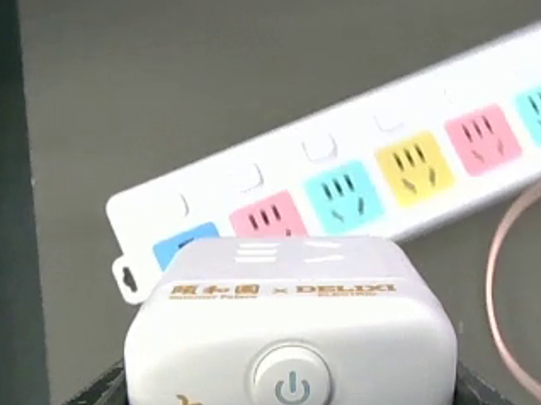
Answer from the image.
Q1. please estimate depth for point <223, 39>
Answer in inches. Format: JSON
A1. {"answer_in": 16.0}

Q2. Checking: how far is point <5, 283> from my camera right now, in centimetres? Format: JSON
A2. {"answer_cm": 37.0}

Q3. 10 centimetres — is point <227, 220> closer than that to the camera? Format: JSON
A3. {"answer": false}

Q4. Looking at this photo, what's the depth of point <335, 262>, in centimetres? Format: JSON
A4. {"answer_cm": 13.4}

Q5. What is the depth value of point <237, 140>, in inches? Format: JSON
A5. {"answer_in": 15.3}

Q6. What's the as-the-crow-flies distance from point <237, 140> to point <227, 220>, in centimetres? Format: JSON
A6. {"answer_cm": 6.3}

